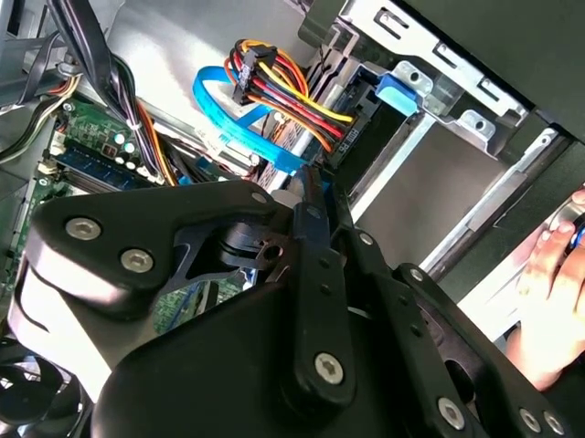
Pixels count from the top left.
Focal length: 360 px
Input: What is the distance between the camera and the surface at (x=148, y=156)?
Output: 0.245 meters
Input: please estimate depth for the surface at (x=98, y=285)
Output: 0.067 meters
Input: Which of the surface at (x=452, y=355) and the surface at (x=169, y=266) is the camera farther from?
Output: the surface at (x=452, y=355)
Input: What distance is the surface at (x=47, y=112) from the camera at?
Output: 0.270 meters
